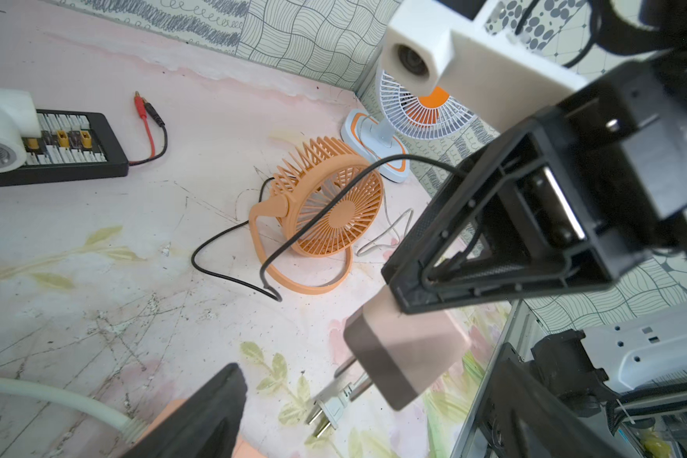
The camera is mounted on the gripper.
need to line the fingers up with the white adapter located at [406, 347], which way, left or right?
=> right
The white adapter located at [406, 347] — depth, in inches? Leave out the unit.
=> 5
